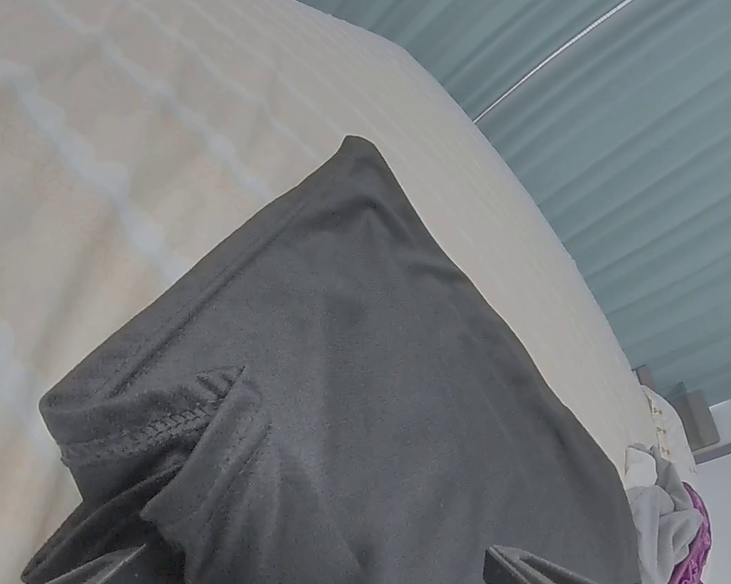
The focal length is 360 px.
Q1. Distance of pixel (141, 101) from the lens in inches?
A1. 7.0 inches from the camera.

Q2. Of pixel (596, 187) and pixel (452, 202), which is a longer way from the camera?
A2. Pixel (596, 187) is further away.

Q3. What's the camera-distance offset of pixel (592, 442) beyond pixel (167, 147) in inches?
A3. Close to 6.4 inches.

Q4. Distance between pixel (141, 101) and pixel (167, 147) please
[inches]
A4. ~1.7 inches

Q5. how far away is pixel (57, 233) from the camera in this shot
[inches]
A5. Maybe 4.2 inches.

